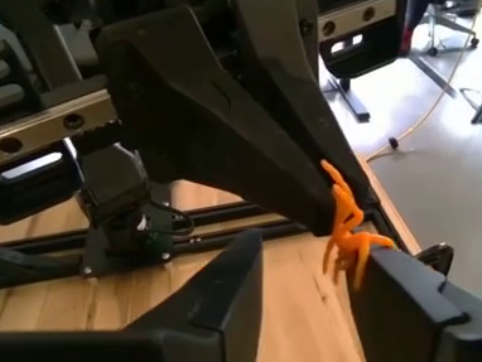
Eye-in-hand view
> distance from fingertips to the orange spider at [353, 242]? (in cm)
1.5 cm
